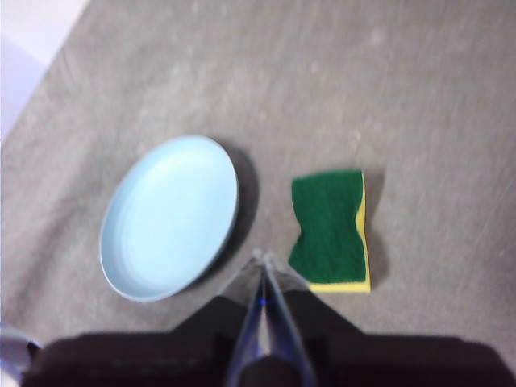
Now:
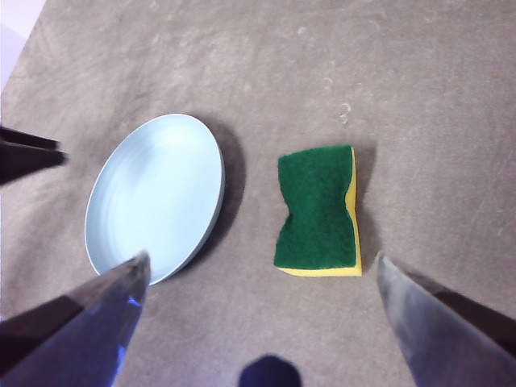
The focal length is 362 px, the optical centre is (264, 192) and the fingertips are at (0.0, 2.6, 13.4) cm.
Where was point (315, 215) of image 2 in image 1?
[327, 234]
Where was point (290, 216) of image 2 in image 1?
[302, 234]
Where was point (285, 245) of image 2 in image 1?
[298, 261]
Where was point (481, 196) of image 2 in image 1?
[484, 220]
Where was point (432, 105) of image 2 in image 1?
[437, 136]
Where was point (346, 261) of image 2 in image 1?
[356, 277]
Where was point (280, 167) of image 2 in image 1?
[294, 188]
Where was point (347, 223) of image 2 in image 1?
[358, 242]
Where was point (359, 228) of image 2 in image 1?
[369, 247]
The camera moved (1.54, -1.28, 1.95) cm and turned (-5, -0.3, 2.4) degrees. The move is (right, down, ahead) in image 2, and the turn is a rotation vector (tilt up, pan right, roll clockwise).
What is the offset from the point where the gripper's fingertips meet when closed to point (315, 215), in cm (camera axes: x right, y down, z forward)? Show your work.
Same point in image 1: (327, 234)
Lens distortion: small
Corrected for the turn = (327, 234) rotated by (5, 0.3, -2.4) degrees = (330, 200)
Shift in x = 330 - 315 = 15 px
Pixels from centre = 330 - 264 = 66 px
Depth = (focal length * move right - pixels from centre * move ahead) / shift = (362 * 1.54 - 66 * 1.95) / 15 = (557.48 - 128.7) / 15 = 428.78 / 15 = 28.6 cm
Right of the camera = (x - centre x) * depth / focal length = (315 - 264) * 28.6 / 362 = 4.0 cm
Down from the camera = (y - centre y) * depth / focal length = (215 - 192) * 28.6 / 362 = 1.8 cm
Offset = (right, down, depth) - fingertips = (4.0, 1.8, 28.6) - (0.0, 2.6, 13.4) = (4.0, -0.8, 15.2) cm
Is that point where the fingertips would close? no
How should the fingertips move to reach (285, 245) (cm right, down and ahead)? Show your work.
Same point in image 1: (298, 261)
Lens distortion: small
Corrected for the turn = (298, 261) rotated by (5, 0.3, -2.4) degrees = (302, 227)
Shift in y = 227 - 245 = -18 px
Pixels from centre = 227 - 192 = 35 px
Depth = (focal length * move down - pixels from centre * move ahead) / shift = (362 * (-1.28) - 35 * 1.95) / (-18) = (-463.36 - 68.25) / (-18) = -531.61 / (-18) = 29.5 cm
Right of the camera = (x - centre x) * depth / focal length = (285 - 264) * 29.5 / 362 = 1.7 cm
Down from the camera = (y - centre y) * depth / focal length = (245 - 192) * 29.5 / 362 = 4.3 cm
Offset = (right, down, depth) - fingertips = (1.7, 4.3, 29.5) - (0.0, 2.6, 13.4) = (1.7, 1.7, 16.1) cm
Is that point where the fingertips would close? no
